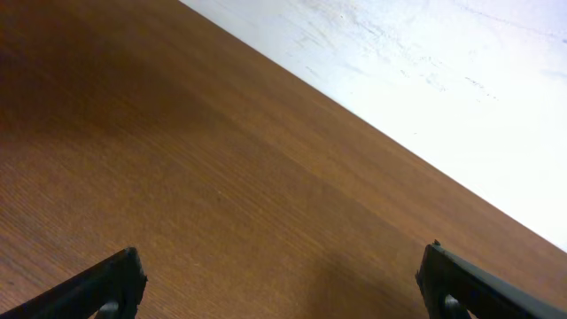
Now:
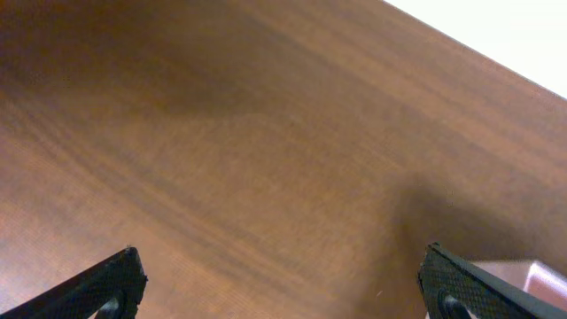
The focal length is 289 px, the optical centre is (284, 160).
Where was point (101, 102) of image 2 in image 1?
[15, 169]
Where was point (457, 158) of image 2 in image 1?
[369, 235]
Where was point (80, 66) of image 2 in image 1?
out of view
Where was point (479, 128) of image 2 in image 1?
[389, 207]
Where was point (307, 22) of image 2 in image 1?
[243, 102]
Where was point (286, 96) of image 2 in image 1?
[216, 171]
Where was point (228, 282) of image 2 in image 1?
out of view
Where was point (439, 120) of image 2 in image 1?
[355, 199]
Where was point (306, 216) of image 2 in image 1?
[223, 295]
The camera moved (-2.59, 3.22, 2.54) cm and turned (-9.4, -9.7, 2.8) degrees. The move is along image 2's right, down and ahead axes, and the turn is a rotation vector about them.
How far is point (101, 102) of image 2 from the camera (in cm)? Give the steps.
Match in image 1: (15, 169)
Lens distortion: small
With the camera's turn undone = (15, 169) rotated by (9.4, 9.7, -2.8) degrees = (93, 134)
Shift in y = 134 - 102 = 32 px
Pixels from centre = 134 - 160 = -26 px
Depth = (focal length · move down - pixels from centre · move ahead) / shift = (289 · 3.22 - (-26) · 2.54) / 32 = (930.58 - (-66.04)) / 32 = 996.62 / 32 = 31.1 cm
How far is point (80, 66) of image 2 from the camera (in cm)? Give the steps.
Match in image 1: out of view, so can't triangulate
Estimated depth ≈ 31.8 cm
